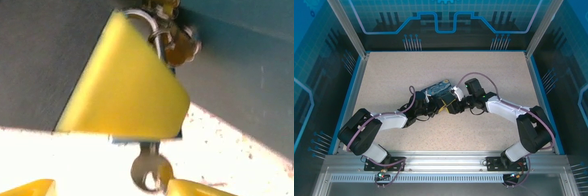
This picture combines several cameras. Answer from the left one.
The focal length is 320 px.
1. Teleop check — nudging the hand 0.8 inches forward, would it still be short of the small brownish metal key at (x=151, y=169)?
No
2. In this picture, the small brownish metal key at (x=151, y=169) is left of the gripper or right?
Right
